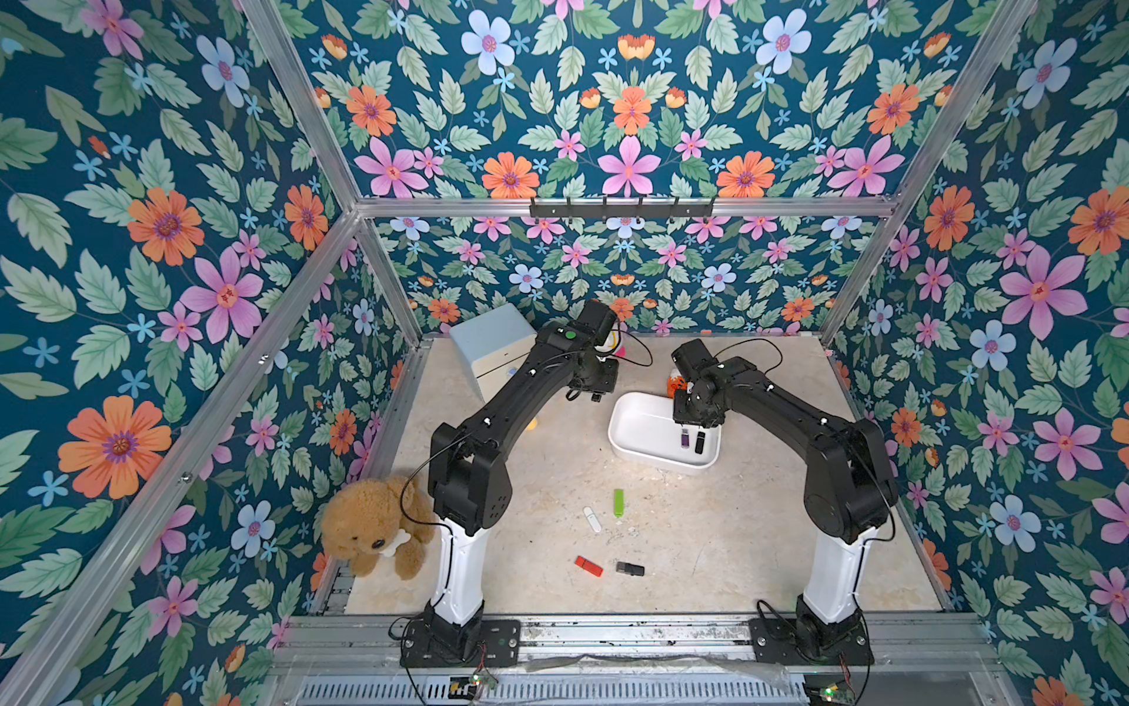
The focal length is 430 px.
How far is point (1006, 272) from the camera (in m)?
0.722
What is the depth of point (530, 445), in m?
1.010
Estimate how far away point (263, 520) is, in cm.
73.2
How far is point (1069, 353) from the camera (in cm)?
63.1
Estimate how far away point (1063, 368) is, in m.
0.638
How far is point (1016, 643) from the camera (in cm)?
71.1
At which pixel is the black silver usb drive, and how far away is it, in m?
(625, 568), 0.832 m
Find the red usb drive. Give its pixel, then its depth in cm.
(593, 568), 83.6 cm
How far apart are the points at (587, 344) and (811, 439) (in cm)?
32.8
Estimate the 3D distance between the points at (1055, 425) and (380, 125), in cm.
126.0
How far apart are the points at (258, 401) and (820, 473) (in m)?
0.862
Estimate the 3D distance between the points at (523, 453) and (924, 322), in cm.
91.1
